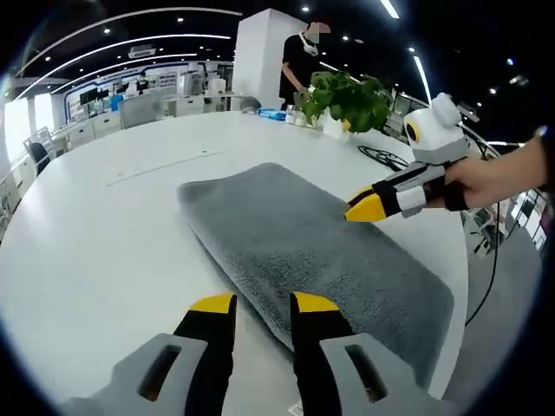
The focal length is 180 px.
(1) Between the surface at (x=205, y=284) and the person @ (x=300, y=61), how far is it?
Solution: about 177.4 cm
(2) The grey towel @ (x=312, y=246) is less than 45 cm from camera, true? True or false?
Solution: true
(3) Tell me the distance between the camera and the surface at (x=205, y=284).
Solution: about 15.0 cm
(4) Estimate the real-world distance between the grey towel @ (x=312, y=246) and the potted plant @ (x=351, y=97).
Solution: about 59.5 cm
